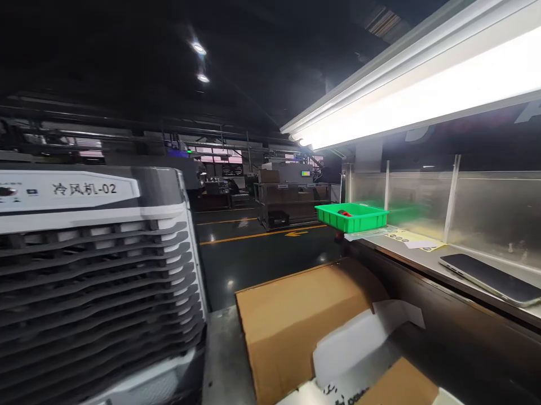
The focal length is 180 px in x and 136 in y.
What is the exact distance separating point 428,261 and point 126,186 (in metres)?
0.71

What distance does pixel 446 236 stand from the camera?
34.3 cm

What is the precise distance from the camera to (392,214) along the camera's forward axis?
52.9cm

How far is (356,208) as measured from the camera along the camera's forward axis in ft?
2.30

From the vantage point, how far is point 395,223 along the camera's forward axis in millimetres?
526

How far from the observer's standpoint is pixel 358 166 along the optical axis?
2.233ft

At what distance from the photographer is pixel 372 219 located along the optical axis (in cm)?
51.9

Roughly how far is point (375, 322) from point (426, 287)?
0.715ft

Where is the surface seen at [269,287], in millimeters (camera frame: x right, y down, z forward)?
(0, 350, 626)

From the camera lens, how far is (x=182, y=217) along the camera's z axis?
2.310 ft

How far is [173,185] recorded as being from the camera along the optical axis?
2.062 ft

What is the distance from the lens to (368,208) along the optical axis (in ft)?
2.05

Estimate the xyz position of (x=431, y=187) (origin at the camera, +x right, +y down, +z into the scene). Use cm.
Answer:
(95.3, -12.3, 87.2)

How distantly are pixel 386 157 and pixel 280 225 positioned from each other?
360.6 cm

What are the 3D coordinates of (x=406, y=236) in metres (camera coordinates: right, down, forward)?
(0.360, 0.130, 0.420)

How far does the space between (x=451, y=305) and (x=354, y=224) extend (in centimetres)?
42.9
